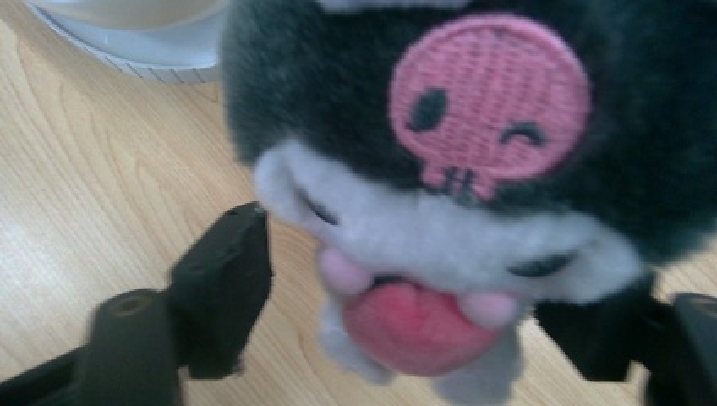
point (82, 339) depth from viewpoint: 174 mm.
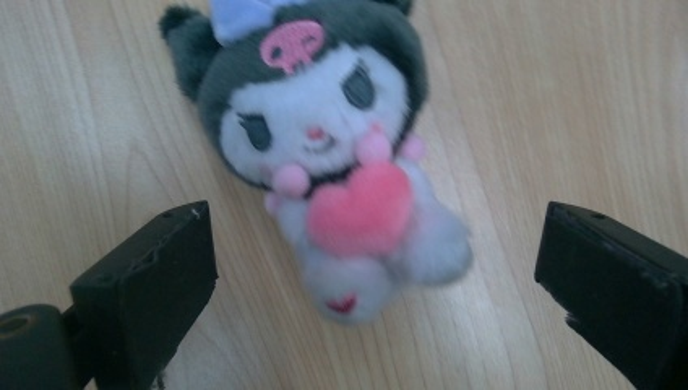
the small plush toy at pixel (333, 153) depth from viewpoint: 99 mm.
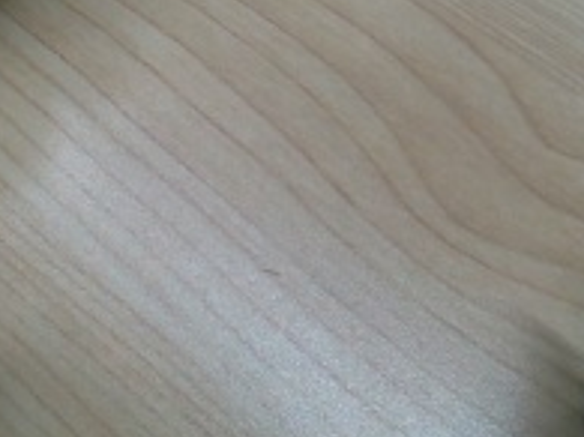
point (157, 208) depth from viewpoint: 111 mm.
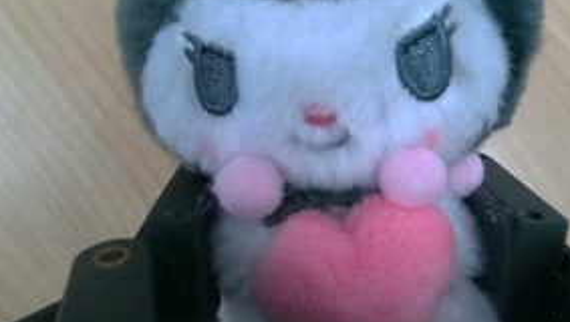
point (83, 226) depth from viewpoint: 247 mm.
